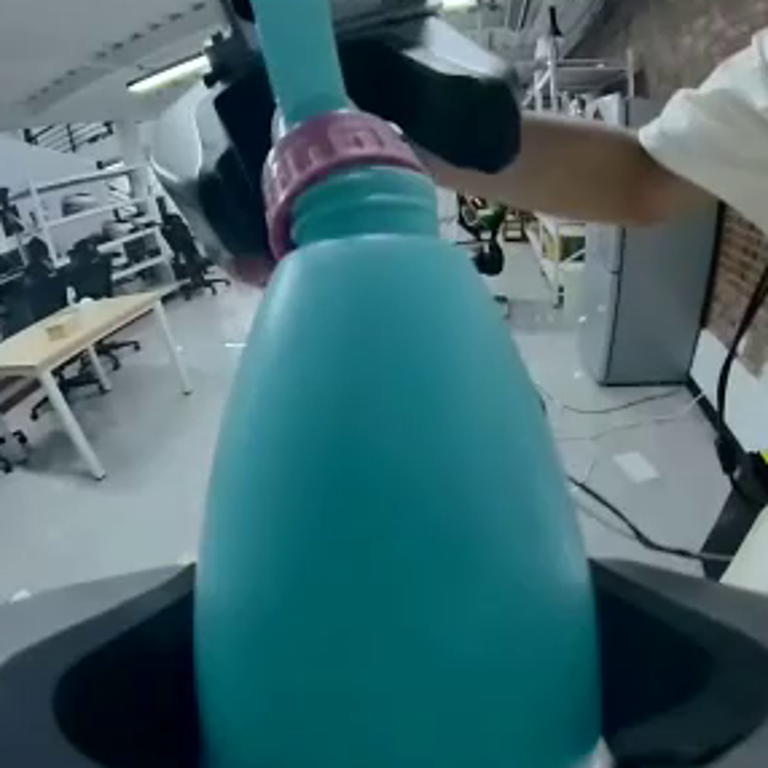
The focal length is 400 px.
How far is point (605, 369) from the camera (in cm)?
225.1
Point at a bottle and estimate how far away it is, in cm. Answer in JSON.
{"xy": [388, 597], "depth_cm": 5.9}
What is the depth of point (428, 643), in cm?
5.8
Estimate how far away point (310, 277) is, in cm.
7.6
